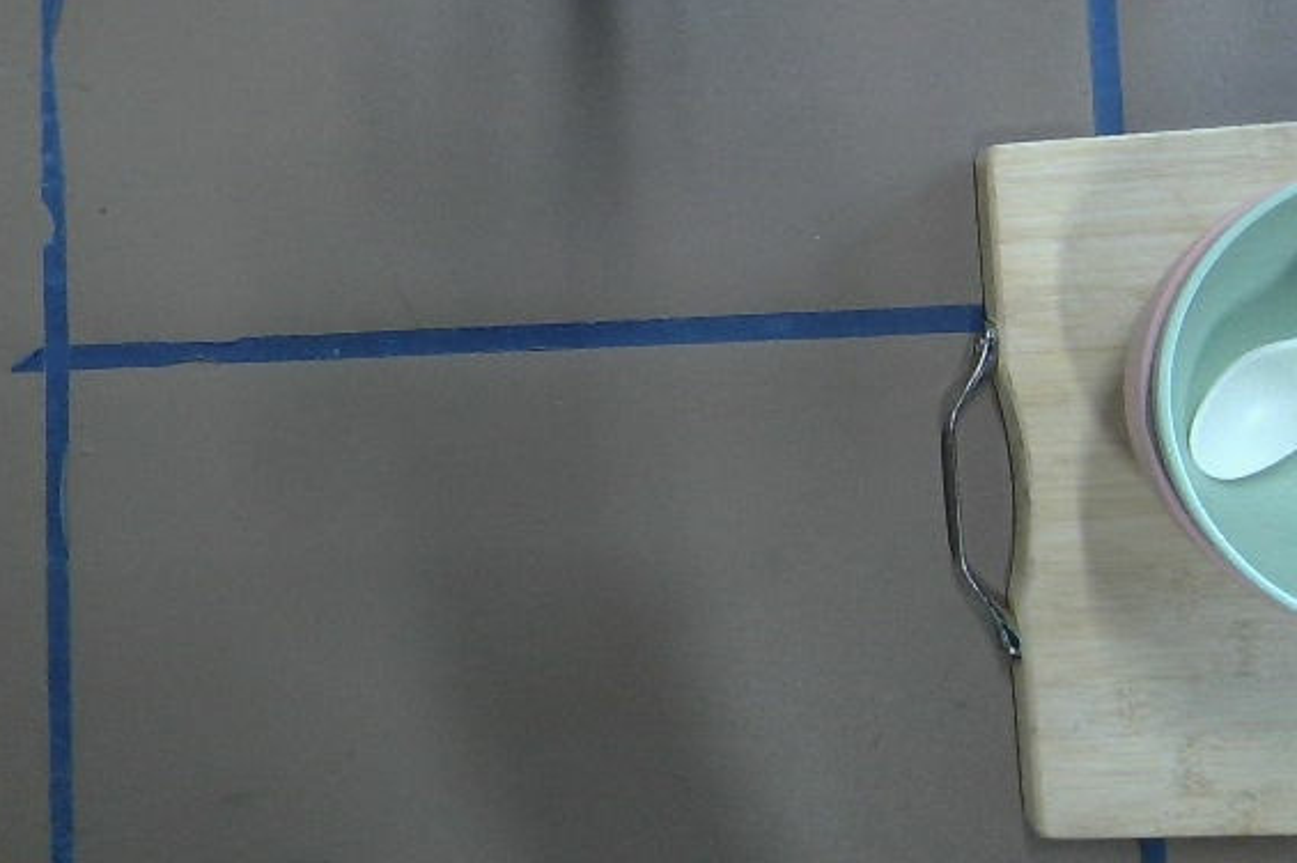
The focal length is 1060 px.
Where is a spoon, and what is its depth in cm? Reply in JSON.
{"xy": [1243, 432], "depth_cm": 33.1}
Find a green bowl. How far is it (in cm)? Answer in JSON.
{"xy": [1233, 306], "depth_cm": 33.5}
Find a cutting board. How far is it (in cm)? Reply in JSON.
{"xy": [1155, 673], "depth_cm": 35.9}
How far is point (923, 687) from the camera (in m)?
0.381
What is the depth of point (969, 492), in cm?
38.2
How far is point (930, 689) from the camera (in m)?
0.380
